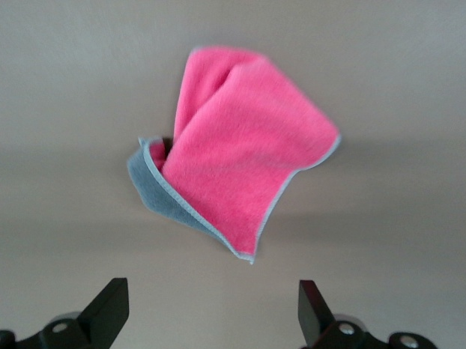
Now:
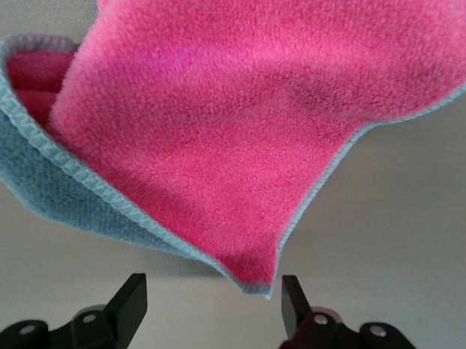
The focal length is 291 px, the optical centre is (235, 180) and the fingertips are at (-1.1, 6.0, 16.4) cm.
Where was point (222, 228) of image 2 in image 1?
[226, 222]
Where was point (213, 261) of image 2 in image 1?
[224, 239]
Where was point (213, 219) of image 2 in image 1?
[222, 218]
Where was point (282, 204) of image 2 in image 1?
[257, 211]
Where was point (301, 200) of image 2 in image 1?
[267, 209]
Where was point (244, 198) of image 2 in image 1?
[237, 207]
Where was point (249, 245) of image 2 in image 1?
[240, 233]
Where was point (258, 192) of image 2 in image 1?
[244, 205]
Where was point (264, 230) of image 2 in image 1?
[249, 226]
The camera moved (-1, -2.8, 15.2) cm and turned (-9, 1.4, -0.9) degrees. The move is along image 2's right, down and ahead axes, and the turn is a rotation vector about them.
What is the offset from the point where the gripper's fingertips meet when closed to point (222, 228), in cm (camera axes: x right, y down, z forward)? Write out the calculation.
Same point in image 1: (226, 222)
Lens distortion: small
Corrected for the turn = (226, 222) rotated by (9, -1.4, 0.9) degrees = (219, 176)
Disparity in y = 176 - 228 = -52 px
Pixels from centre = 176 - 180 = -4 px
Depth = (focal length · move down - pixels from centre · move ahead) / disparity = (291 · (-2.8) - (-4) · 15.2) / (-52) = (-814.8 - (-60.8)) / (-52) = -754 / (-52) = 14.5 cm
Right of the camera = (x - centre x) · depth / focal length = (222 - 235) · 14.5 / 291 = -0.6 cm
Down from the camera = (y - centre y) · depth / focal length = (228 - 180) · 14.5 / 291 = 2.4 cm
Offset = (right, down, depth) - fingertips = (-0.6, 2.4, 14.5) - (-1.1, 6.0, 16.4) = (0.5, -3.6, -1.9) cm
Would the fingertips close on that exact spot? no
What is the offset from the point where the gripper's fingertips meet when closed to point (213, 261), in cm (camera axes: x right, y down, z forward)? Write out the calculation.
Same point in image 1: (224, 239)
Lens distortion: small
Corrected for the turn = (224, 239) rotated by (9, -1.4, 0.9) degrees = (217, 192)
Disparity in y = 192 - 261 = -69 px
Pixels from centre = 192 - 180 = 12 px
Depth = (focal length · move down - pixels from centre · move ahead) / disparity = (291 · (-2.8) - 12 · 15.2) / (-69) = (-814.8 - 182.4) / (-69) = -997.2 / (-69) = 14.5 cm
Right of the camera = (x - centre x) · depth / focal length = (213 - 235) · 14.5 / 291 = -1.1 cm
Down from the camera = (y - centre y) · depth / focal length = (261 - 180) · 14.5 / 291 = 4.0 cm
Offset = (right, down, depth) - fingertips = (-1.1, 4.0, 14.5) - (-1.1, 6.0, 16.4) = (0.0, -2.0, -1.9) cm
Would the fingertips close on that exact spot? no
